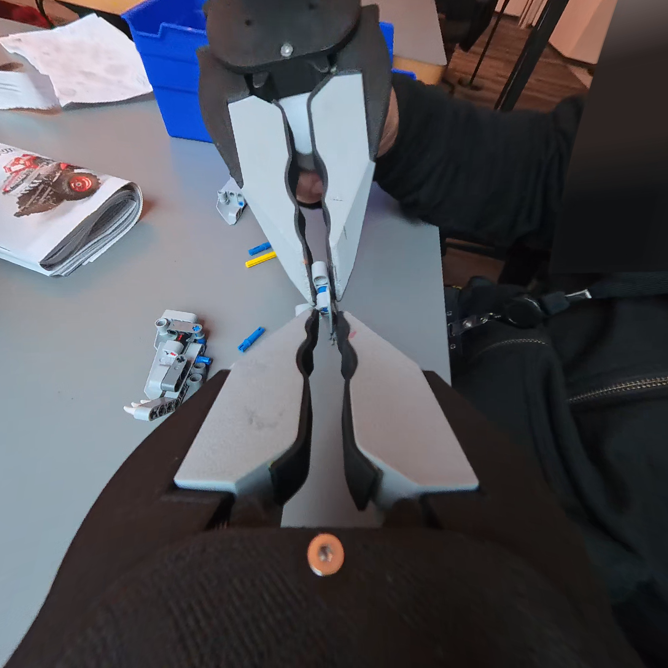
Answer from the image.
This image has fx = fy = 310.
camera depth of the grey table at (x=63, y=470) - 15.7 centimeters
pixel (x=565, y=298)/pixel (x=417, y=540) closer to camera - pixel (x=417, y=540)
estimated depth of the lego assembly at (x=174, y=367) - 18.3 centimeters
